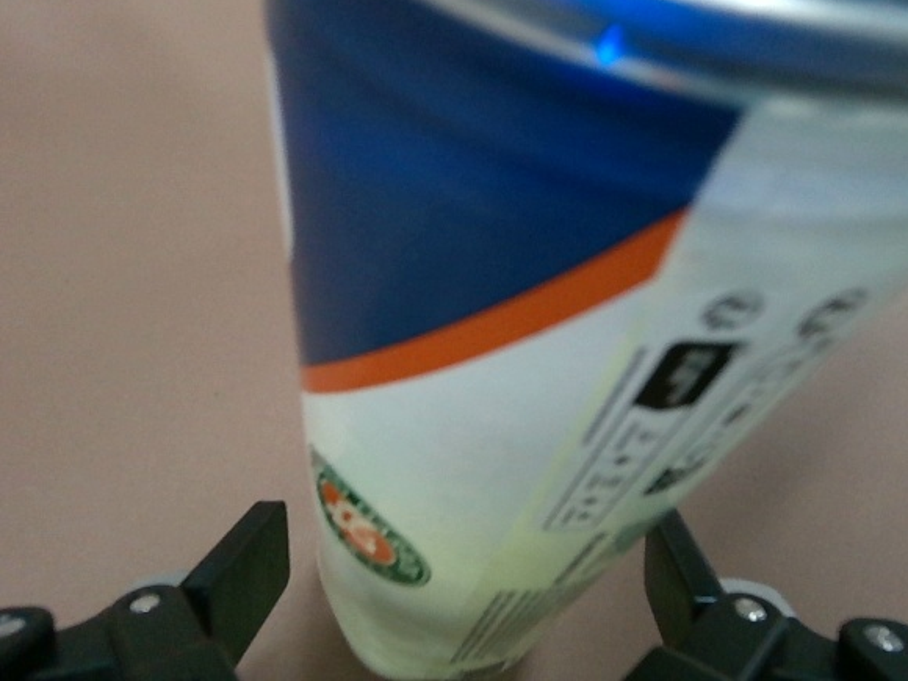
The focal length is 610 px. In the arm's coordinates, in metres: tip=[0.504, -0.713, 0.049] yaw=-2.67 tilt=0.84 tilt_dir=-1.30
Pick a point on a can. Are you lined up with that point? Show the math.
Can: at (501, 323)
Going straight down, the gripper lands at: (467, 541)
Offset right in the image ≈ -0.011 m (as if seen from straight overhead; perspective puts the point's pixel right of the landing spot)
Offset up in the image ≈ -0.012 m (as if seen from straight overhead; perspective puts the point's pixel above the landing spot)
Image right, in the arm's axes = (cos(yaw), sin(yaw)) = (cos(-2.67), sin(-2.67)) = (-0.891, -0.454)
Image up, in the arm's axes = (-sin(yaw), cos(yaw)) = (0.454, -0.891)
Move = offset right · image right + offset up · image up = -0.011 · (-0.891, -0.454) + (-0.012) · (0.454, -0.891) = (0.004, 0.016) m
New position = tip + move = (0.504, -0.713) + (0.004, 0.016) = (0.508, -0.697) m
Distance to move = √(0.004² + 0.016²) = 0.016 m
Lined up (within 0.02 m)? 0.016 < 0.02, so yes
